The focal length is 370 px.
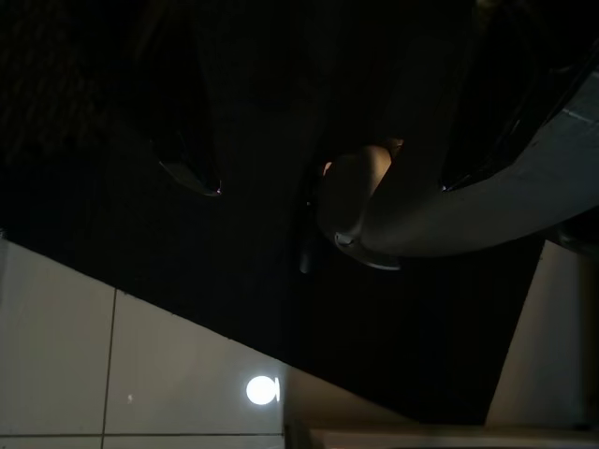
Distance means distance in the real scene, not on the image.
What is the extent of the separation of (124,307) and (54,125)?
0.29 metres

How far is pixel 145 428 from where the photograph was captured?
58.9 cm

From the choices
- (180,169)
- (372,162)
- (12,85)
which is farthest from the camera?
(12,85)

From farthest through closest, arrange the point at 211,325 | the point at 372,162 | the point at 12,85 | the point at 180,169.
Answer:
the point at 211,325 → the point at 12,85 → the point at 372,162 → the point at 180,169

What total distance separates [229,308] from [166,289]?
0.11 meters

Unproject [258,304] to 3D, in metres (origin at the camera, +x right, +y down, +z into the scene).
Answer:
(-0.070, 0.119, 0.619)

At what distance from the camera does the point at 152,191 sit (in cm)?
60.7

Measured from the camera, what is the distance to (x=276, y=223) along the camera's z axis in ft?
2.06

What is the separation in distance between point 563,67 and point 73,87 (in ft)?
1.97

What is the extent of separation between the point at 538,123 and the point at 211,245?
1.891 feet

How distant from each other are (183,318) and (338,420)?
308 millimetres

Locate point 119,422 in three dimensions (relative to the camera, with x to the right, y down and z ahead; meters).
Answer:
(-0.288, 0.299, 0.584)

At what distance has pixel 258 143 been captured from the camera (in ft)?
2.05

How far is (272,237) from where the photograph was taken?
62.5 cm

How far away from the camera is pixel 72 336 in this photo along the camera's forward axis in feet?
1.91

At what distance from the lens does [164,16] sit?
0.221ft

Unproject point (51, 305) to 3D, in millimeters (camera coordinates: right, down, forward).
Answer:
(-391, 113, 577)

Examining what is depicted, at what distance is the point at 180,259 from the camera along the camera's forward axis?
0.61 m

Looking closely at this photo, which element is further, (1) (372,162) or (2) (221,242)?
(2) (221,242)

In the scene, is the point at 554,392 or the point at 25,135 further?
the point at 554,392

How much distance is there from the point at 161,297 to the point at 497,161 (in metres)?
0.59

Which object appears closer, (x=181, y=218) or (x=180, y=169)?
(x=180, y=169)

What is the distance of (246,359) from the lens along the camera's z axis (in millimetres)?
612
